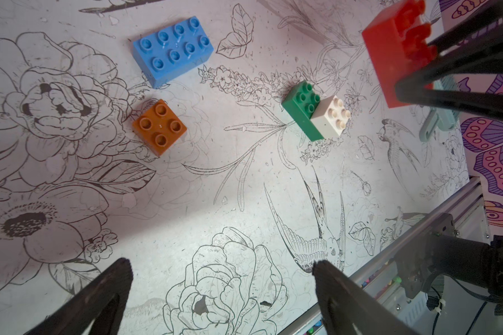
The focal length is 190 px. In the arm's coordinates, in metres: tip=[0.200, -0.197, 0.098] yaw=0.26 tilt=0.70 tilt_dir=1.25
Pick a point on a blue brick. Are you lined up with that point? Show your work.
Blue brick: pixel (170, 52)
Where the gripper would land if lowered vertically: (183, 230)
Error right in the picture ≈ -0.021 m
Error up in the picture ≈ 0.143 m
Picture right, in the arm's axes = (cos(yaw), sin(yaw)) = (cos(0.26), sin(0.26)) = (0.966, 0.257)
Picture up, in the arm's axes = (-sin(yaw), cos(yaw)) = (-0.257, 0.966)
Move = error right × picture right + error up × picture up = -0.021 × (0.966, 0.257) + 0.143 × (-0.257, 0.966) = (-0.057, 0.133) m
Target = tip + move = (0.200, -0.197) + (-0.057, 0.133) = (0.143, -0.064) m
Distance to move = √((-0.057)² + 0.133²) = 0.145 m
Lined up (within 0.02 m)? 0.145 ≥ 0.02, so no
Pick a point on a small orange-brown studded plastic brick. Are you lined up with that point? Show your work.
Small orange-brown studded plastic brick: pixel (158, 127)
Where the gripper would land if lowered vertically: (183, 230)
Error right in the picture ≈ -0.027 m
Error up in the picture ≈ 0.084 m
Picture right, in the arm's axes = (cos(yaw), sin(yaw)) = (cos(0.26), sin(0.26)) = (0.966, 0.257)
Picture up, in the arm's axes = (-sin(yaw), cos(yaw)) = (-0.257, 0.966)
Move = error right × picture right + error up × picture up = -0.027 × (0.966, 0.257) + 0.084 × (-0.257, 0.966) = (-0.048, 0.074) m
Target = tip + move = (0.200, -0.197) + (-0.048, 0.074) = (0.152, -0.123) m
Distance to move = √((-0.048)² + 0.074²) = 0.088 m
Lined up (within 0.02 m)? 0.088 ≥ 0.02, so no
